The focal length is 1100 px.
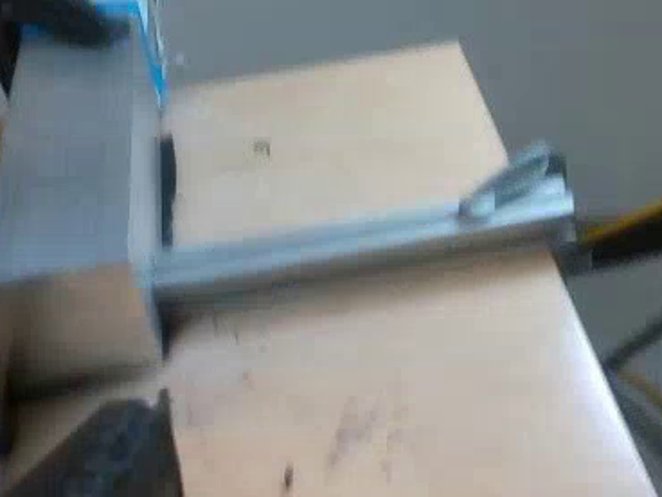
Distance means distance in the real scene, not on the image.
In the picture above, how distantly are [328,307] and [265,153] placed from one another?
6.55 inches

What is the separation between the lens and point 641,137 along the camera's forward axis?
1.495 m

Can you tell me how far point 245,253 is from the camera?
2.070 ft

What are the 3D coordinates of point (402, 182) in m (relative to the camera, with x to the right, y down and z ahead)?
(0.045, -0.042, 0.702)

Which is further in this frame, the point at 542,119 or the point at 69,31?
the point at 542,119

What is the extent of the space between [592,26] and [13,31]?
822 millimetres

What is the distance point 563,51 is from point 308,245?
34.18 inches

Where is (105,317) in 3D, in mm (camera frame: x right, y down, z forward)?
(-116, 35, 577)

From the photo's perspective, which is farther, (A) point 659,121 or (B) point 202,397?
(A) point 659,121

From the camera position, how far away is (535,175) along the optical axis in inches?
25.42

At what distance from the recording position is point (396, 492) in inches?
20.29

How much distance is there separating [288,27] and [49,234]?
81.5 centimetres

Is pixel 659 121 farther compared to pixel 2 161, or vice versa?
pixel 659 121

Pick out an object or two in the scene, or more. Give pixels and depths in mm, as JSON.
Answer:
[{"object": "table", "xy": [387, 375], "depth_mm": 574}]

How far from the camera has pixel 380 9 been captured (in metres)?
1.341

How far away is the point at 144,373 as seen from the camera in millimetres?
602

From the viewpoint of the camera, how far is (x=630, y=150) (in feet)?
4.949

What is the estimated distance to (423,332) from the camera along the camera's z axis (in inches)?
23.45
